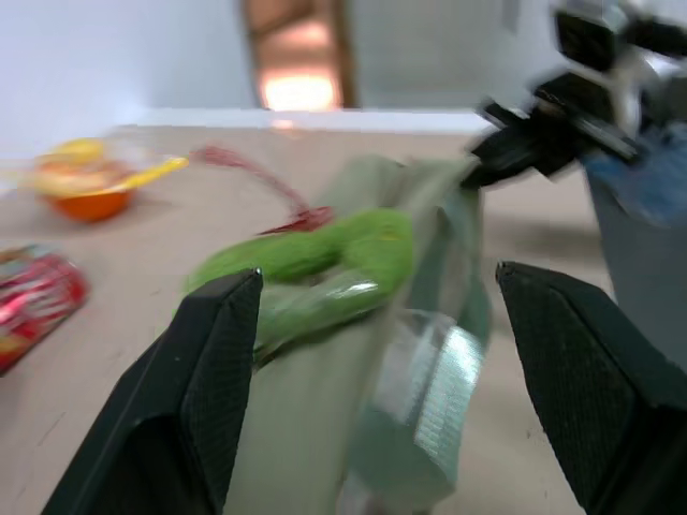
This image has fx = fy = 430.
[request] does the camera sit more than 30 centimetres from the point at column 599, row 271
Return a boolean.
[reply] true
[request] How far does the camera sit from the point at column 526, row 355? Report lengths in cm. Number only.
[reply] 9.1
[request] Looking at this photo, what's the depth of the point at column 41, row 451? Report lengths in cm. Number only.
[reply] 28.5
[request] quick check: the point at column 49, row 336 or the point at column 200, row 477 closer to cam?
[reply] point at column 200, row 477
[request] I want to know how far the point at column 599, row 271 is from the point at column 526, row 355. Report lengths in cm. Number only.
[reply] 33.1
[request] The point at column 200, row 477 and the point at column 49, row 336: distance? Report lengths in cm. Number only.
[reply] 39.2
